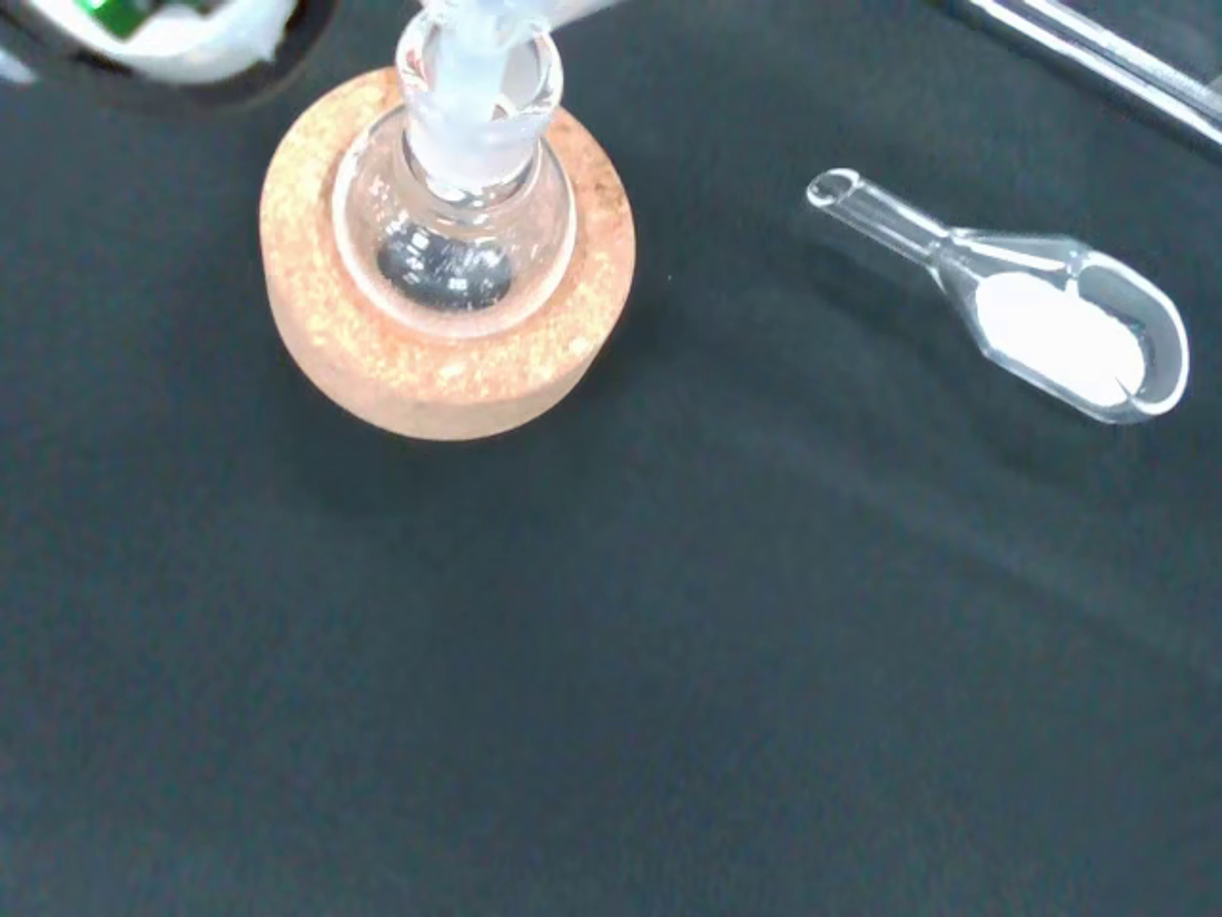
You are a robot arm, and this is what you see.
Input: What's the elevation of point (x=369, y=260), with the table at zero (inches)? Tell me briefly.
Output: Its height is 1.2 in.
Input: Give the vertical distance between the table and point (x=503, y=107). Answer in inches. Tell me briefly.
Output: It's 3.1 in up.
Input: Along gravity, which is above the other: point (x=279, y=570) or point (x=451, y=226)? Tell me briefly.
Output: Point (x=451, y=226) is higher.
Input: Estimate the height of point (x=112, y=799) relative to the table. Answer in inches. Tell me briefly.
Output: It's 0.0 in up.
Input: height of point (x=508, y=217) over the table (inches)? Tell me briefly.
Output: Its height is 1.8 in.
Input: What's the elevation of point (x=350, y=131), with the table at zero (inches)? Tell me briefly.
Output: It's 1.1 in up.
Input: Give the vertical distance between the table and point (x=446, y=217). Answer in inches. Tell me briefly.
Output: Its height is 1.8 in.
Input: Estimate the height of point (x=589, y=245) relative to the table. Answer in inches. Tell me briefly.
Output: It's 1.1 in up.
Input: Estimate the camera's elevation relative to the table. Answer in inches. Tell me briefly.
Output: The camera is at 10.1 in.
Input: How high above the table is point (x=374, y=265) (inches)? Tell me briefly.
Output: It's 1.2 in up.
